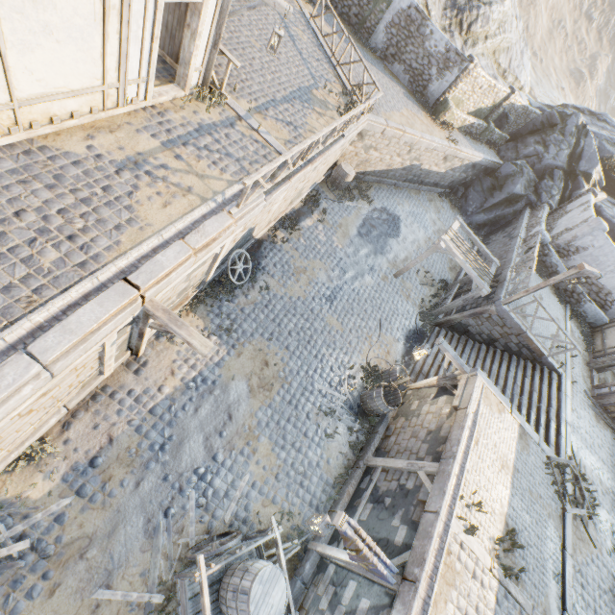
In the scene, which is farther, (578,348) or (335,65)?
(335,65)

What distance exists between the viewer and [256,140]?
30.4ft

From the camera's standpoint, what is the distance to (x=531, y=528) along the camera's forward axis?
8.14m

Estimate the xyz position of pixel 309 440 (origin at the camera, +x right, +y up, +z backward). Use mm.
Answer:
(75, -4129, -9539)

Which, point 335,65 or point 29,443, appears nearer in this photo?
point 29,443

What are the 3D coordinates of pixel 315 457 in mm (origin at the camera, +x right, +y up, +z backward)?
(249, -4593, -9391)

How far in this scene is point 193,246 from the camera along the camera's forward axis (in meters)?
6.41

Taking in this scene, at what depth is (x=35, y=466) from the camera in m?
6.28

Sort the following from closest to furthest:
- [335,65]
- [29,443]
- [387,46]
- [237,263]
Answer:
[29,443] < [237,263] < [335,65] < [387,46]

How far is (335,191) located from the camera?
53.5 ft

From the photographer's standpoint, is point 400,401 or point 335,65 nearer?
point 400,401

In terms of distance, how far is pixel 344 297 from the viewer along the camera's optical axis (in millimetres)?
13125

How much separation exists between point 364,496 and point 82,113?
37.7ft

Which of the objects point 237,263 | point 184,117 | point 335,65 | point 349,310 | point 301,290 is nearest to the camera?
point 184,117

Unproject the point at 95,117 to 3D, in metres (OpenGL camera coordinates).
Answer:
(-4.58, 4.10, -6.64)

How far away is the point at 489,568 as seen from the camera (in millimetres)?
6863

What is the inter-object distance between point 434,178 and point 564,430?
16909 mm

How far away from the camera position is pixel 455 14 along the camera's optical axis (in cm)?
2159

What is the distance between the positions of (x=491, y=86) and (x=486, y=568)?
2542 centimetres

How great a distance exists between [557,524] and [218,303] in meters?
11.9

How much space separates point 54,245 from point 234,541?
6.73 meters

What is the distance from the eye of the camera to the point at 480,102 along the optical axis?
21.1 m

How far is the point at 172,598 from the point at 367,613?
4057mm
